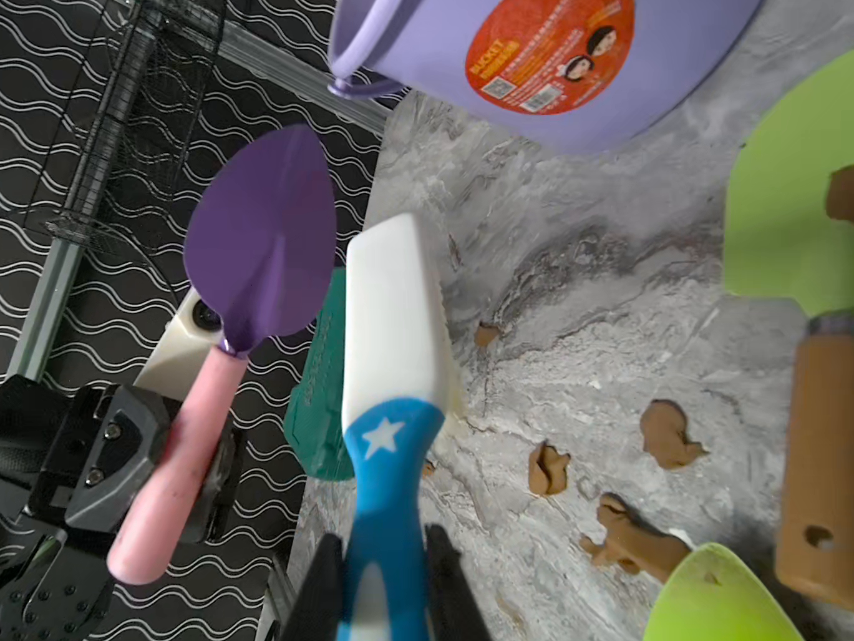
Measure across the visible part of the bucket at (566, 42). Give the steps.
True size ≈ 22.1 cm
Edges: (329, 51), (726, 51)
Size in the image = 726 − 329 = 397 px
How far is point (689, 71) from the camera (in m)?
0.22
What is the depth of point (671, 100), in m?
0.23
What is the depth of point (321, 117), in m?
0.75
